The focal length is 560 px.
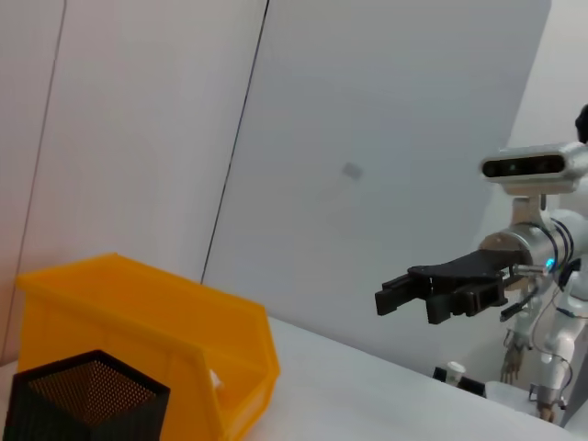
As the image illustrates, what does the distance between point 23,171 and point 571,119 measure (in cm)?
246.5

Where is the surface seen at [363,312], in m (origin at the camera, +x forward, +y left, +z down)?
(0.855, -0.116, 0.138)

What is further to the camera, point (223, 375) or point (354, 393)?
point (354, 393)

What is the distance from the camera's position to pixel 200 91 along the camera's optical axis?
76.2 cm

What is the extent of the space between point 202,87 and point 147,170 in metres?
0.146

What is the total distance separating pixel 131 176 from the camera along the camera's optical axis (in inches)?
26.61

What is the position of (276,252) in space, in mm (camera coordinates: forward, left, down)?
(893, 18, 47)

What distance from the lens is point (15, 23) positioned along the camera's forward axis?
0.467 m

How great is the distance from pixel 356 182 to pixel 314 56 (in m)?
0.201

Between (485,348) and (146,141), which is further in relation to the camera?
(485,348)

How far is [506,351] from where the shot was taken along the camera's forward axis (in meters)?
2.445

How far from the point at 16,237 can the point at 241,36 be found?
44.5 centimetres

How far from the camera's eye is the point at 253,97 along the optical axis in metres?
0.887

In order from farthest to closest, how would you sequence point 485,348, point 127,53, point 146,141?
point 485,348, point 146,141, point 127,53

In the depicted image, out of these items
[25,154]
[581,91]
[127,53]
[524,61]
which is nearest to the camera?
[25,154]

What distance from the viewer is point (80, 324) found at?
470 mm

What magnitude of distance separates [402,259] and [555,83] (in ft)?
6.616

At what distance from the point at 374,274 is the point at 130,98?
433mm

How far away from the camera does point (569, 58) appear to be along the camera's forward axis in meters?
2.433

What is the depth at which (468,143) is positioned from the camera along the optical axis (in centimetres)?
79.3

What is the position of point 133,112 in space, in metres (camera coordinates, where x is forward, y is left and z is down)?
(0.644, 0.176, -0.127)

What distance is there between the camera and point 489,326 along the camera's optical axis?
271.1 centimetres

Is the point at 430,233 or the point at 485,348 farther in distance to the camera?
the point at 485,348
